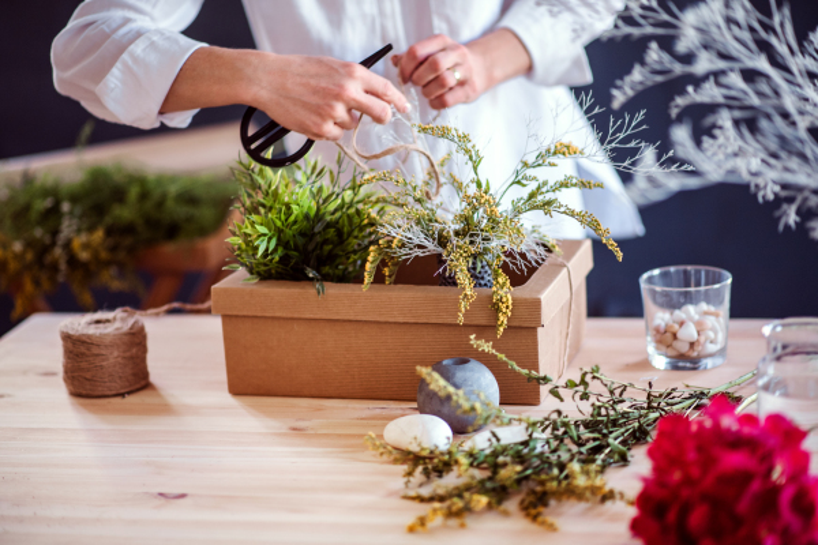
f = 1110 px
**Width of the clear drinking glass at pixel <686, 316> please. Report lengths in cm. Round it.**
8 cm

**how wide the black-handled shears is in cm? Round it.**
6 cm

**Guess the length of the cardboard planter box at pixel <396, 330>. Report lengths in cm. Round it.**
33 cm

